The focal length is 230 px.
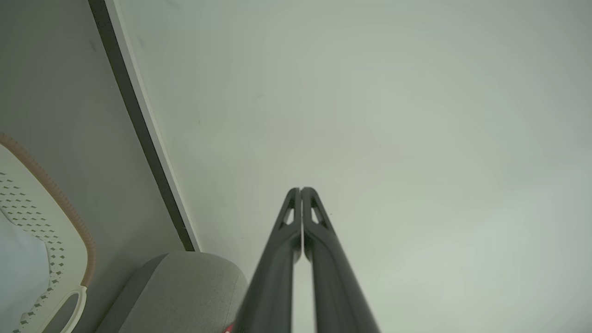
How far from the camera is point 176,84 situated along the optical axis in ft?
1.899

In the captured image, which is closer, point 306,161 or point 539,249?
point 306,161

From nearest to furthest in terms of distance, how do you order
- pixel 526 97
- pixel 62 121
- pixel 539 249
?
pixel 62 121
pixel 526 97
pixel 539 249

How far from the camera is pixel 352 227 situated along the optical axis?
2.753ft

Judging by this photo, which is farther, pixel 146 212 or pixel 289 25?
pixel 146 212

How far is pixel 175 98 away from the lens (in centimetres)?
59.8

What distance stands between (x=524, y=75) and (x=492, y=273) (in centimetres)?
85.1

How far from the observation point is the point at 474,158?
65.7cm

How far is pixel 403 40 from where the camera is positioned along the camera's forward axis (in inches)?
19.83

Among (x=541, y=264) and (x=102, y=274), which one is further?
(x=541, y=264)

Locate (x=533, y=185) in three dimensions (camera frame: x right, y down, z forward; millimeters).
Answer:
(766, 29, 690)

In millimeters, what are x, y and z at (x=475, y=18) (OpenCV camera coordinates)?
(394, -349, 470)

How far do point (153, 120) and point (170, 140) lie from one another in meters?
0.071

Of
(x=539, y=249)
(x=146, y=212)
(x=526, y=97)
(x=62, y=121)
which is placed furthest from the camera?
(x=539, y=249)

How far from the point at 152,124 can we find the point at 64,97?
7.96 inches

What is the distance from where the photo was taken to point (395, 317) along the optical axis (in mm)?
1194

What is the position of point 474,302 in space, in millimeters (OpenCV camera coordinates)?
(893, 633, 1086)

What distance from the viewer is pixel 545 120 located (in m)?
0.575

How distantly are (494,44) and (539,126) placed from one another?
0.284 m

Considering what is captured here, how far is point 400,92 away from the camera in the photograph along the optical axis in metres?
0.568

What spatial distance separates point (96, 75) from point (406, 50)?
74.1 centimetres

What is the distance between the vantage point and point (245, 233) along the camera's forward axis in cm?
88.0

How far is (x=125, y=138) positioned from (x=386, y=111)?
727 millimetres
